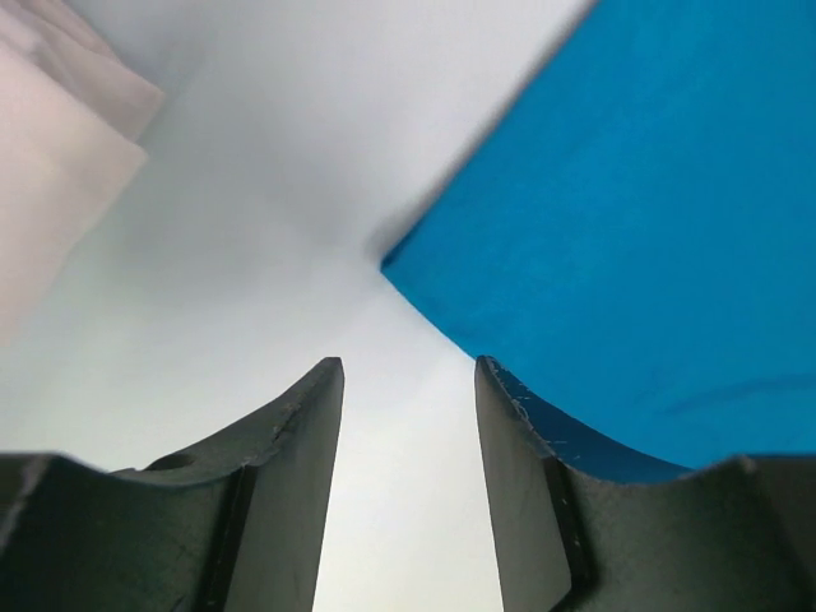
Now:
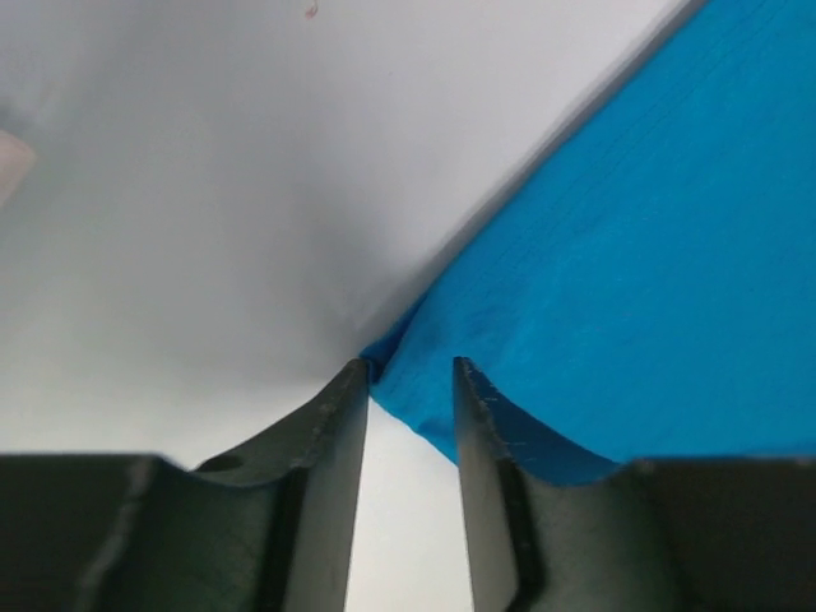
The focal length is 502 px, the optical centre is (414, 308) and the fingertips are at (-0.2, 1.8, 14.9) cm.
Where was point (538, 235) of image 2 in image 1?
[528, 154]
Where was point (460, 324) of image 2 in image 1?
[466, 233]
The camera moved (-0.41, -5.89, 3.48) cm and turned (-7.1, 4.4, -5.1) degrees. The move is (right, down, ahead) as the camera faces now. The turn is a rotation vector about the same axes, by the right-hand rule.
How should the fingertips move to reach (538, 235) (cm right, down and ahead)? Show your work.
In image 1: (528, 154)
Lens distortion: small
Without the rotation = (528, 154) rotated by (7.1, -4.4, 5.1) degrees = (509, 96)
Shift in y = 96 - 235 = -139 px
Pixels from centre = 96 - 308 = -212 px
Depth = (focal length * move down - pixels from centre * move ahead) / shift = (502 * (-5.89) - (-212) * 3.48) / (-139) = (-2956.78 - (-737.76)) / (-139) = -2219.02 / (-139) = 16.0 cm
Right of the camera = (x - centre x) * depth / focal length = (538 - 414) * 16.0 / 502 = 4.0 cm
Down from the camera = (y - centre y) * depth / focal length = (235 - 308) * 16.0 / 502 = -2.3 cm
Offset = (right, down, depth) - fingertips = (4.0, -2.3, 16.0) - (-0.2, 1.8, 14.9) = (4.2, -4.1, 1.1) cm
Between the fingers? no
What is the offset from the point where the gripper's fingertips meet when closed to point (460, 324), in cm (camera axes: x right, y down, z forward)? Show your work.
In image 1: (466, 233)
Lens distortion: small
Without the rotation = (466, 233) rotated by (7.1, -4.4, 5.1) degrees = (438, 172)
Shift in y = 172 - 324 = -152 px
Pixels from centre = 172 - 308 = -136 px
Depth = (focal length * move down - pixels from centre * move ahead) / shift = (502 * (-5.89) - (-136) * 3.48) / (-152) = (-2956.78 - (-473.28)) / (-152) = -2483.5 / (-152) = 16.3 cm
Right of the camera = (x - centre x) * depth / focal length = (460 - 414) * 16.3 / 502 = 1.5 cm
Down from the camera = (y - centre y) * depth / focal length = (324 - 308) * 16.3 / 502 = 0.5 cm
Offset = (right, down, depth) - fingertips = (1.5, 0.5, 16.3) - (-0.2, 1.8, 14.9) = (1.7, -1.3, 1.4) cm
Between the fingers? no
